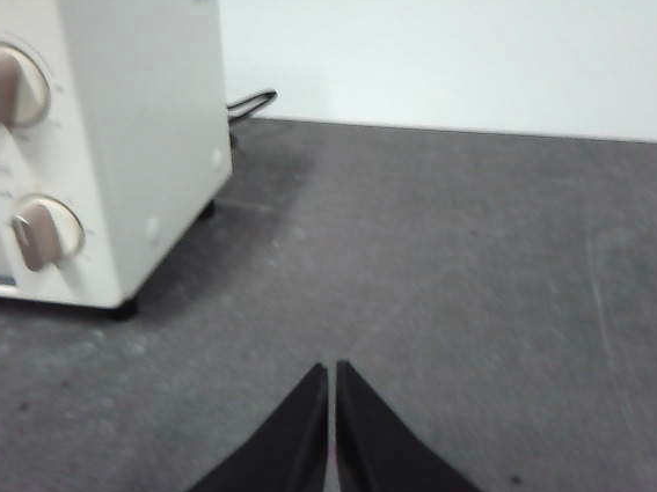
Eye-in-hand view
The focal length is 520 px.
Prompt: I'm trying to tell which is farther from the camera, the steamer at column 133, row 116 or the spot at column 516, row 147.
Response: The spot at column 516, row 147

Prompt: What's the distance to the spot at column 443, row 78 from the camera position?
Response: 65.3 centimetres

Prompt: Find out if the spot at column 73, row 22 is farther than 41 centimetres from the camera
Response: No

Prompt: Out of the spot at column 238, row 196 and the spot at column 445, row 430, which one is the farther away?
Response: The spot at column 238, row 196

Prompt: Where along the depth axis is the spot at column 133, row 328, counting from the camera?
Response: 34.4 centimetres

